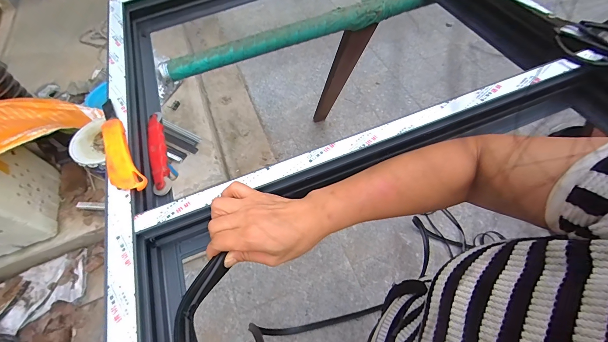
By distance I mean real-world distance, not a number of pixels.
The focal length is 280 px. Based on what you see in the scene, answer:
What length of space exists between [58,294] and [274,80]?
5.878ft

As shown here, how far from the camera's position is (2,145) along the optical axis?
4.053ft

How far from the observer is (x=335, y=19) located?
699 mm

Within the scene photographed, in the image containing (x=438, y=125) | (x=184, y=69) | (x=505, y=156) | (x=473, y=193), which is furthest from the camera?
(x=184, y=69)

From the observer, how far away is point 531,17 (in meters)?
0.52

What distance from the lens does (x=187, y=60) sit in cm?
68.0

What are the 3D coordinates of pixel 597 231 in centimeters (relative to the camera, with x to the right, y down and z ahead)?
(22.1, 4.5, 21.1)

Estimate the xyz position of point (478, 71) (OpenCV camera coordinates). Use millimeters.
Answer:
(1250, -712, 2014)

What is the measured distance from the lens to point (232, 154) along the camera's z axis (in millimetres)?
1765

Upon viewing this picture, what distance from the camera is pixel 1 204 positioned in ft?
3.95

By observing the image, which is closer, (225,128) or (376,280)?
(376,280)

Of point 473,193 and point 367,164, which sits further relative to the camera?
point 367,164

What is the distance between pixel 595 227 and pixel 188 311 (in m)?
0.36

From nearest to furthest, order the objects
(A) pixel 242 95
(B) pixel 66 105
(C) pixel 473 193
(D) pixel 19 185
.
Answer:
(C) pixel 473 193 → (D) pixel 19 185 → (B) pixel 66 105 → (A) pixel 242 95

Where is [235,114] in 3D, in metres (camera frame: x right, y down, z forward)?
(-0.468, -0.386, 1.934)

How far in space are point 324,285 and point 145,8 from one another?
1.26 metres

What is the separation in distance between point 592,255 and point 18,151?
6.750 feet

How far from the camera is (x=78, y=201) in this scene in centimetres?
149.8

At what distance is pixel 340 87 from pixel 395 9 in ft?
1.51

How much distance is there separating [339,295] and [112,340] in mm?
1176

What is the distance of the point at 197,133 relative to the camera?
67.46 inches

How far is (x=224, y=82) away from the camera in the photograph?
7.128 ft

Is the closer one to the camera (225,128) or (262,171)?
(262,171)
